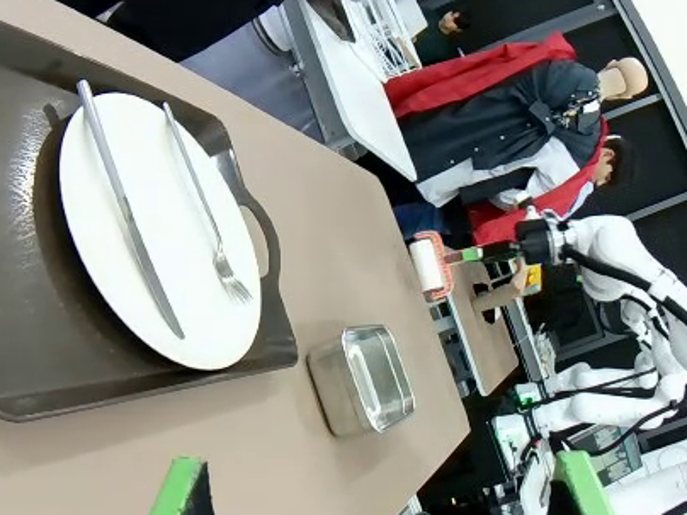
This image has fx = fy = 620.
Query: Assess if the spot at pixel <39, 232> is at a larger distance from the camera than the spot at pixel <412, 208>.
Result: no
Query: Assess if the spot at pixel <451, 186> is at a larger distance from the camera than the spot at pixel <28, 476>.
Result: yes
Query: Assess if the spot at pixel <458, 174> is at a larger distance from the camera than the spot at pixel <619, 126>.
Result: no
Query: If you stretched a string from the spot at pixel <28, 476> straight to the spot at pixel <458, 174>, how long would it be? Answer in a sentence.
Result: A string stretched from the spot at pixel <28, 476> to the spot at pixel <458, 174> would measure 1.99 meters.
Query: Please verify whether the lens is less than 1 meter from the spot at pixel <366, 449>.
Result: yes
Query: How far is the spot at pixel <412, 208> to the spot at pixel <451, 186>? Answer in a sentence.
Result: The direct distance between the spot at pixel <412, 208> and the spot at pixel <451, 186> works out to 0.17 meters.
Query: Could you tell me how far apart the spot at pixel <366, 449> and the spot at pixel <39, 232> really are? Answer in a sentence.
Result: Going straight from the spot at pixel <366, 449> to the spot at pixel <39, 232> covers 0.50 meters.
